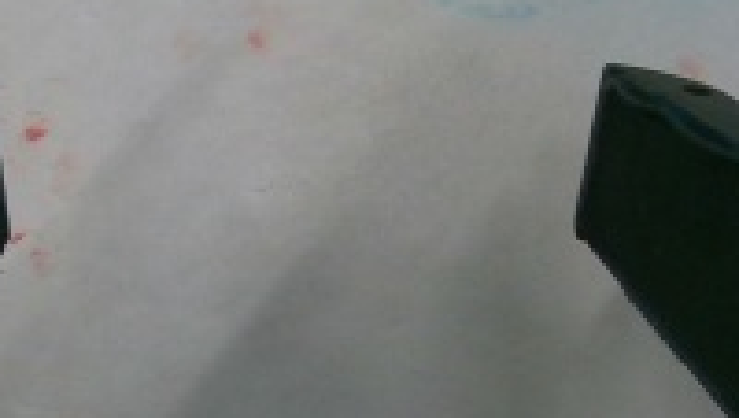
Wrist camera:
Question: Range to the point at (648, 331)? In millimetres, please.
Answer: 113 millimeters

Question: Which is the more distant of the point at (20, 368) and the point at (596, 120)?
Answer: The point at (20, 368)

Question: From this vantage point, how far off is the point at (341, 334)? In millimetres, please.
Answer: 119 millimeters

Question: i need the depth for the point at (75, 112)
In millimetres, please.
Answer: 142 millimeters

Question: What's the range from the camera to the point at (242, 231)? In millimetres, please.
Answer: 128 millimeters

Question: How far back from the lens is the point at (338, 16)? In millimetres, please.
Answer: 141 millimeters

